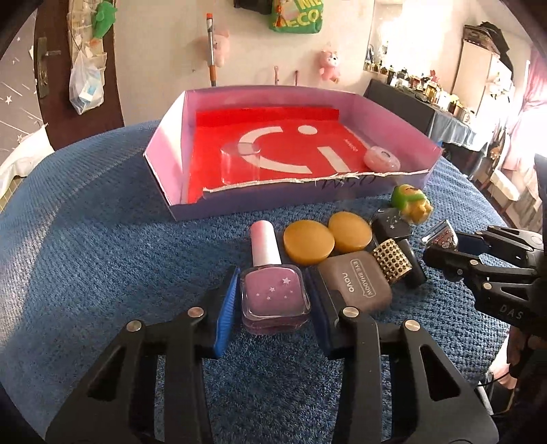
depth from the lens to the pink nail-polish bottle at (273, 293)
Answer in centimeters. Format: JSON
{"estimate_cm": 10.4}
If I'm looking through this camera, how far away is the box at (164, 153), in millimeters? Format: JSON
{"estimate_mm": 161}
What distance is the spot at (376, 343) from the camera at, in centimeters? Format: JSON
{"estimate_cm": 5.5}
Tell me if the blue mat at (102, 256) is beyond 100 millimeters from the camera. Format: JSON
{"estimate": true}
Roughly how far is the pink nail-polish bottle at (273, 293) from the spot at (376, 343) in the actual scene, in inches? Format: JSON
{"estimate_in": 2.3}
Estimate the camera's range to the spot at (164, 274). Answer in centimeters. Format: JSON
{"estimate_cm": 13.5}
